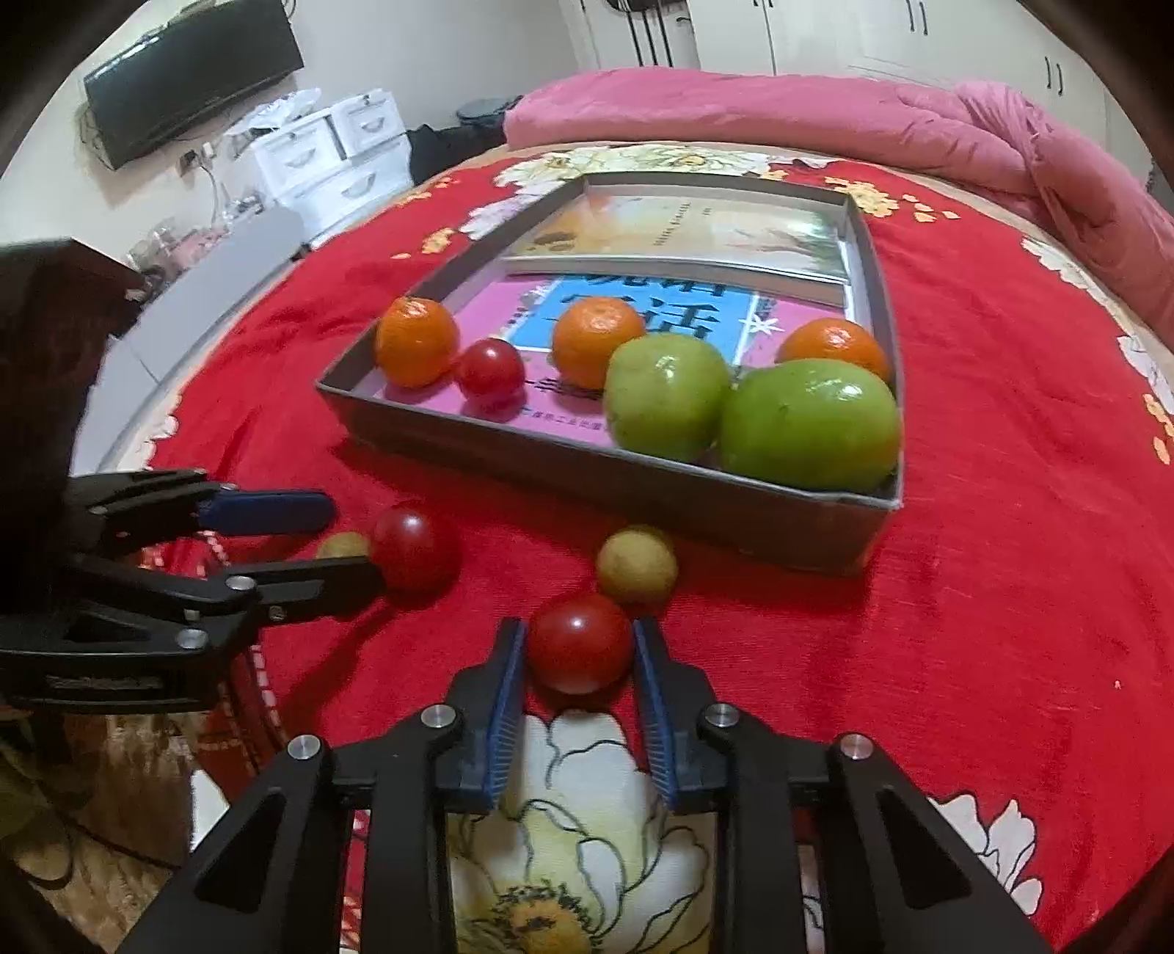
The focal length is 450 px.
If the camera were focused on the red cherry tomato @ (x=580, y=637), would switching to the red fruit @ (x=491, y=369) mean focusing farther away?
Yes
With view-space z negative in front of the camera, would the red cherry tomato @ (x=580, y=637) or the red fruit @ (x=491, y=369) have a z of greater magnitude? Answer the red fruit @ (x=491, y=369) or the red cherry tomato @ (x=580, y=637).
The red fruit
